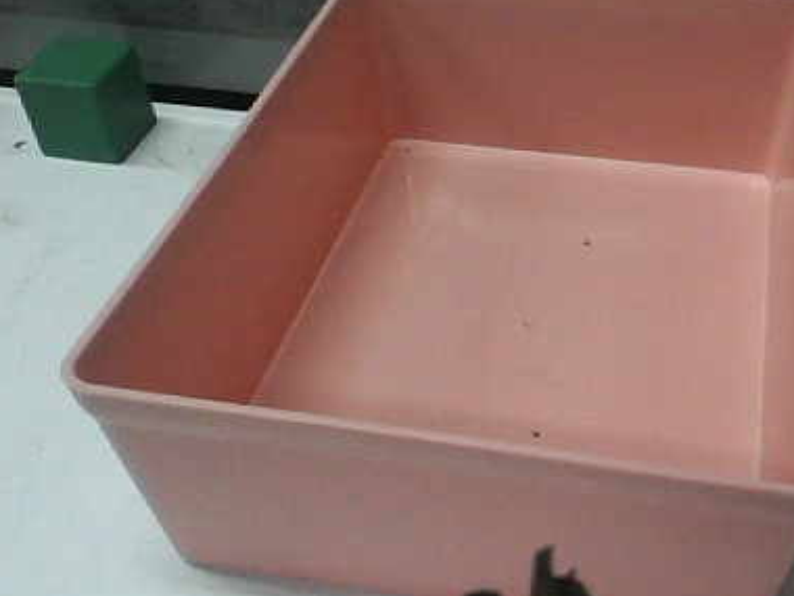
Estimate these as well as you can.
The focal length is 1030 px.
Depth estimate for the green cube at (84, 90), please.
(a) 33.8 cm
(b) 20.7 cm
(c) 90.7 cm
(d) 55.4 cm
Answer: (d) 55.4 cm
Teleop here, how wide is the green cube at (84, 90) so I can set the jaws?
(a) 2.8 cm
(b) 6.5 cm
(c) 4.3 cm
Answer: (b) 6.5 cm
